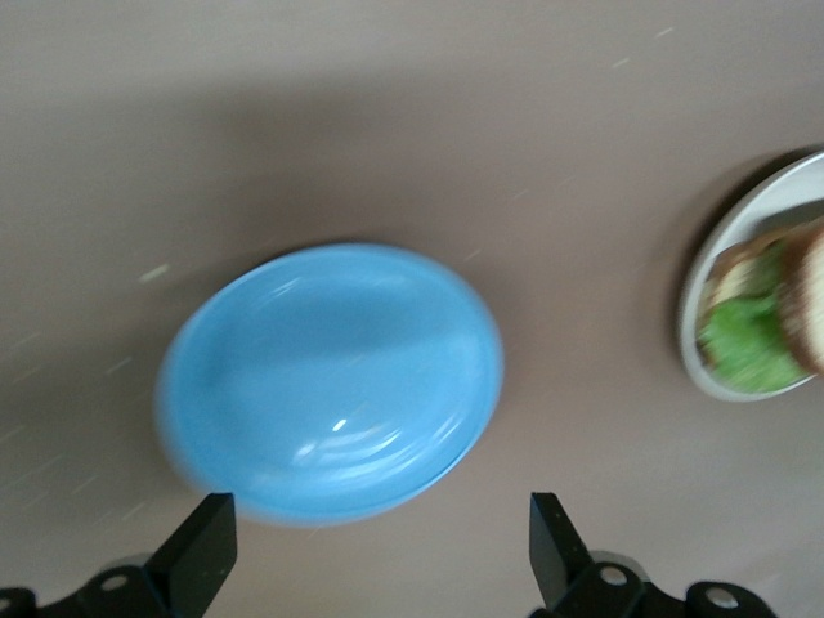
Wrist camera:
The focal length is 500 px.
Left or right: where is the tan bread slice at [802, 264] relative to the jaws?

right

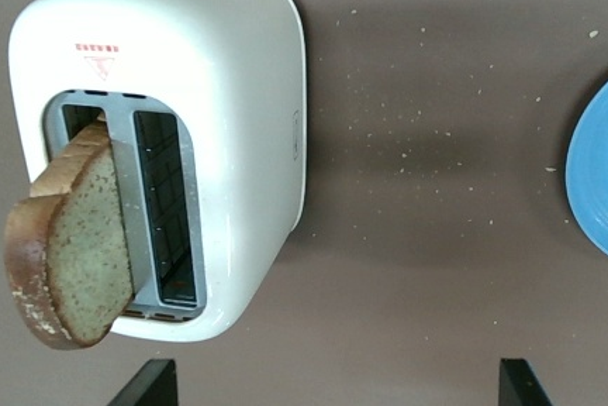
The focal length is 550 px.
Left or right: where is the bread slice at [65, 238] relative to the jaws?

left

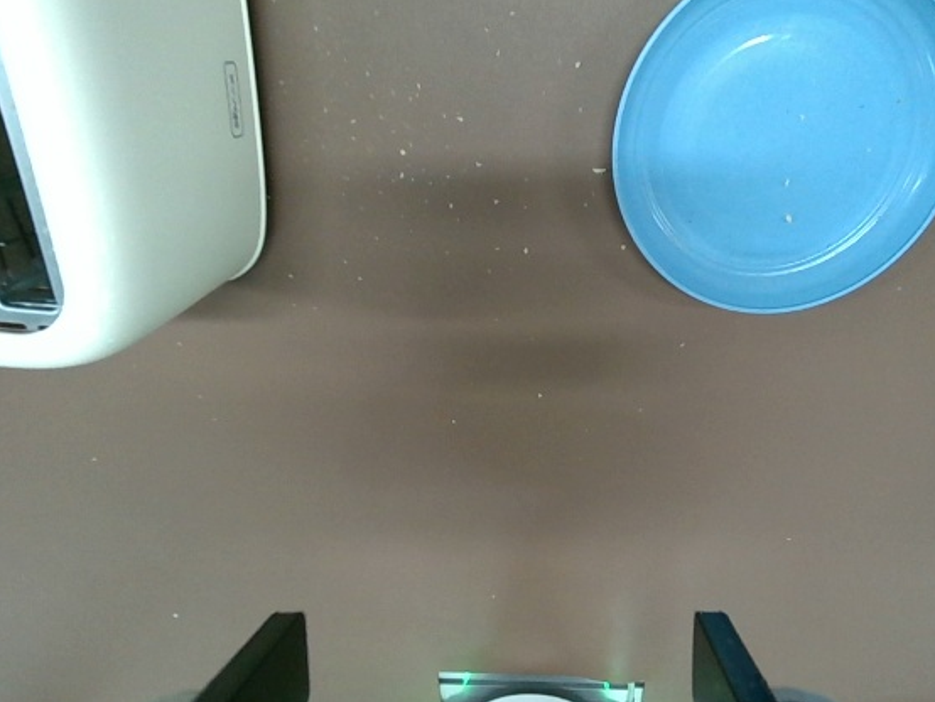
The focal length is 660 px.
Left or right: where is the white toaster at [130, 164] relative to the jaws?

left

